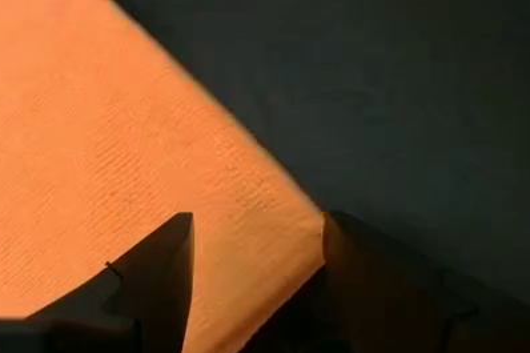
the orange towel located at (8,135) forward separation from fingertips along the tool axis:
5.9 cm
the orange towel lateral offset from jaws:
9.0 cm to the left
